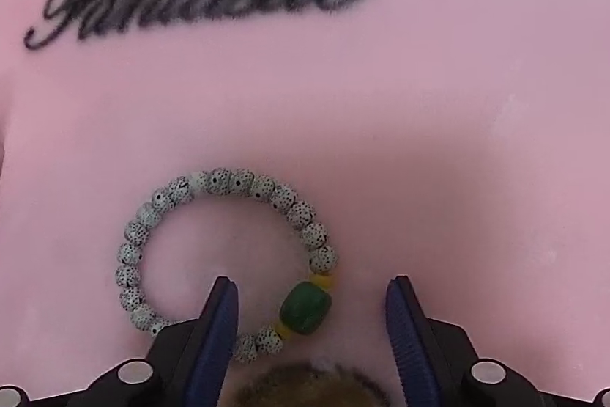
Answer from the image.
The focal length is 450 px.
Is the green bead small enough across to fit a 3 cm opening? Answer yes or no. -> Yes.
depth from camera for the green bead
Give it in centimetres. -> 12.1 cm.
